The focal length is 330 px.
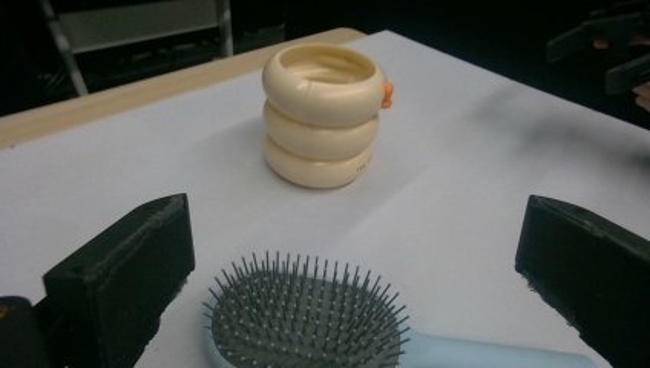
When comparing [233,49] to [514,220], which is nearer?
[514,220]

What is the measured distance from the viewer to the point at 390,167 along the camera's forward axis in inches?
13.38

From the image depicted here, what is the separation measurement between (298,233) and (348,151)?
3.11 inches

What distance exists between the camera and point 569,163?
384mm

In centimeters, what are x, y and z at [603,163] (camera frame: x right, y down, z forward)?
(33.0, -2.5, 39.1)

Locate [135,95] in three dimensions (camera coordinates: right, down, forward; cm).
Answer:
(-24.3, -11.3, 42.4)

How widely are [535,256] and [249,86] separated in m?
0.40

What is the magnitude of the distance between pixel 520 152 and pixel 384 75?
0.22 meters

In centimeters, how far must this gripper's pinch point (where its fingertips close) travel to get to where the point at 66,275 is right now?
8.0

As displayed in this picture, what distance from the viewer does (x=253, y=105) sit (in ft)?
1.29

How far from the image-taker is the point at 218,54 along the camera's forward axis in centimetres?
202.8

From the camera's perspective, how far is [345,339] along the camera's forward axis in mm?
185

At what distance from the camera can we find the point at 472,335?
0.22 meters

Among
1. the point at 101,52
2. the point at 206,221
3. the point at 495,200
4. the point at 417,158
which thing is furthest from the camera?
the point at 101,52

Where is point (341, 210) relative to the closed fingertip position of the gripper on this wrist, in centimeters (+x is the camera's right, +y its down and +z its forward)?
(0.4, 1.6, 17.5)

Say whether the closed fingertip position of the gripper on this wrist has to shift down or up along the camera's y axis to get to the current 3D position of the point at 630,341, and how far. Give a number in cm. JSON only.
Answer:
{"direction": "down", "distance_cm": 2.2}

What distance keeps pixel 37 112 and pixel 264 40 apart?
206.1 cm

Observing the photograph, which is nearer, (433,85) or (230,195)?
(230,195)

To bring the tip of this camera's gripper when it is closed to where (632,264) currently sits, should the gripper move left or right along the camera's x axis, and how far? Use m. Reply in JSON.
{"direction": "right", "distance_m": 0.048}

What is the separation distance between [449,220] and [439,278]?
2.55 inches

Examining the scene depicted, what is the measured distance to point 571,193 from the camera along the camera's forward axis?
0.34 meters

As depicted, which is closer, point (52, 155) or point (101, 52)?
point (52, 155)

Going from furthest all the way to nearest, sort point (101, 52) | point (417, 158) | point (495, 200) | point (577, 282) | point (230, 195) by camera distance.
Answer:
point (101, 52), point (417, 158), point (495, 200), point (230, 195), point (577, 282)

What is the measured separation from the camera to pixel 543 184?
1.146 ft

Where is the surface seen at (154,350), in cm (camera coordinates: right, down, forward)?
(-10.0, 9.7, 19.2)

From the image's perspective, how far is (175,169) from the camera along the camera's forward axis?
11.90 inches

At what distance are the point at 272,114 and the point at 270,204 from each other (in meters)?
0.08
